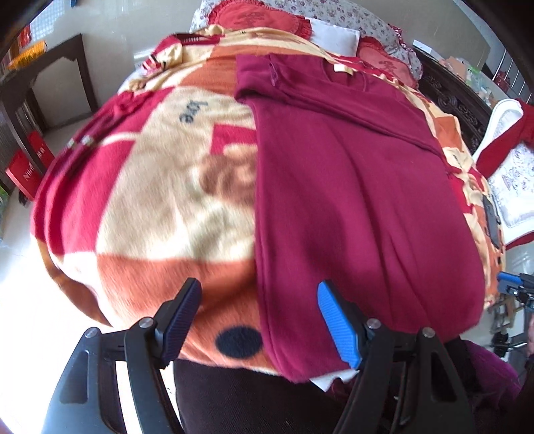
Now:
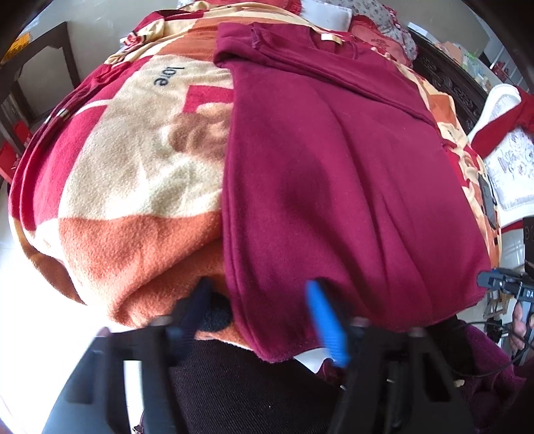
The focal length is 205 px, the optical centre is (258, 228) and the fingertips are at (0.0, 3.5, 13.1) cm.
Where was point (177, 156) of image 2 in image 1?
[209, 199]
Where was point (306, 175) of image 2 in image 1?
[325, 224]
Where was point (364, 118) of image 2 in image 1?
[375, 157]
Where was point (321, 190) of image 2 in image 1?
[338, 237]
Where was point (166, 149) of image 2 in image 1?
[198, 192]
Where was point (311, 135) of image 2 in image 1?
[329, 182]
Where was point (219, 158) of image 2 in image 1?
[249, 204]
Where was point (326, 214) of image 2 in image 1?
[343, 259]
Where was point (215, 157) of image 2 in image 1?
[245, 203]
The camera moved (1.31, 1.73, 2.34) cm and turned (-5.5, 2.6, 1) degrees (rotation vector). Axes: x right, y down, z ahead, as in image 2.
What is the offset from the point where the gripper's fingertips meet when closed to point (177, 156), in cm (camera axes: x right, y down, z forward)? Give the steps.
In image 1: (209, 199)
Lens distortion: too large to triangulate
Depth ≈ 14.7 cm
Right of the camera ≈ -6.4 cm
Down from the camera ≈ -5.8 cm
Offset = (right, down, depth) − fingertips = (-6.4, -5.8, 14.7) − (0.0, 3.5, 13.1) = (-6.4, -9.3, 1.6) cm
Between the fingers? no
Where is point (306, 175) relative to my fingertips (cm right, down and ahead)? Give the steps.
In image 1: (325, 224)
Lens distortion: small
With the camera's turn undone = (325, 224) rotated by (5.5, -2.6, -1) degrees = (315, 203)
Disparity in y = 203 − 175 = 28 px
Pixels from centre = 203 − 228 = -25 px
Depth = (focal length × move down − pixels from centre × move ahead) ÷ disparity = (205 × 1.73 − (-25) × 2.34) ÷ 28 = (354.65 − (-58.5)) ÷ 28 = 413.15 ÷ 28 = 14.8 cm
Right of the camera ≈ 3.6 cm
Down from the camera ≈ -4.0 cm
Offset = (right, down, depth) − fingertips = (3.6, -4.0, 14.8) − (0.0, 3.5, 13.1) = (3.6, -7.5, 1.7) cm
Between the fingers? no
